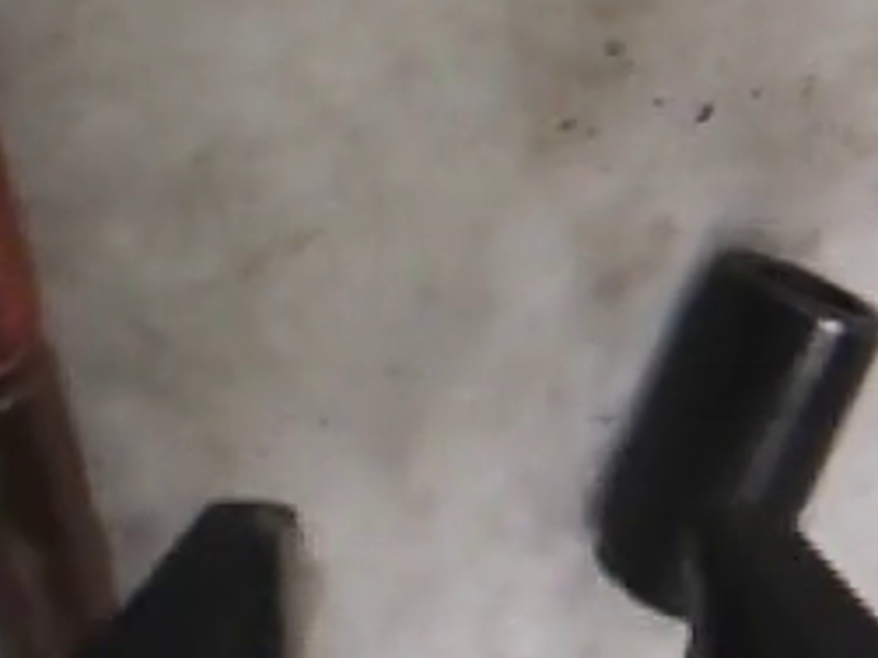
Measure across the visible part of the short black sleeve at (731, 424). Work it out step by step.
Physical size: about 3.6 cm
Edges: (644, 605), (805, 271)
Size in pixels = sqrt((805 - 644)^2 + (605 - 271)^2) = 371 px
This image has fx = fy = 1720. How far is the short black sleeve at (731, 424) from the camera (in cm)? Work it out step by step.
Distance from the camera = focal length * physical size / size in pixels = 1720 * 3.6 / 371 = 16.7 cm
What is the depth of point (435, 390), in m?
0.155
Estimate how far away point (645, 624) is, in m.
0.189
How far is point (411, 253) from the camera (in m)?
0.146
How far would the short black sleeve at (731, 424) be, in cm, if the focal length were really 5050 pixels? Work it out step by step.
Distance from the camera = focal length * physical size / size in pixels = 5050 * 3.6 / 371 = 49.0 cm
